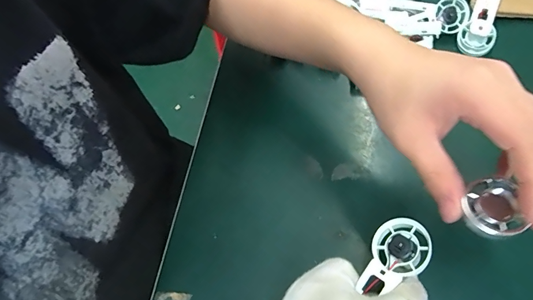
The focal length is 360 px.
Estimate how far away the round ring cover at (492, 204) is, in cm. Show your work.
Endpoints: (465, 224), (529, 224)
Physical size ≈ 3.8 cm
Size in the image = 529 - 465 = 64 px
Depth = focal length * physical size / size in the image = 360 * 3.8 / 64 = 21.4 cm
